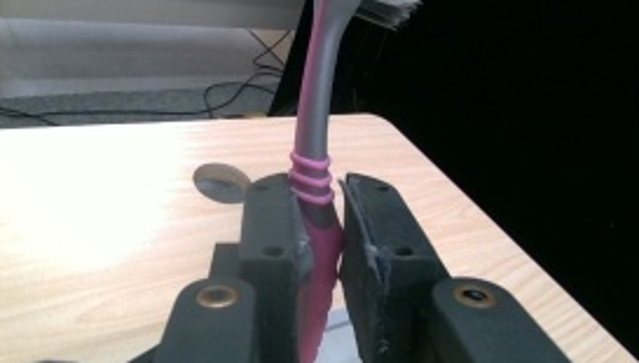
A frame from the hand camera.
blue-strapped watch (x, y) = Not found
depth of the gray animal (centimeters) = Not visible
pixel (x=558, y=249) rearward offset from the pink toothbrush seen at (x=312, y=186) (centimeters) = 100
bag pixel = Not visible
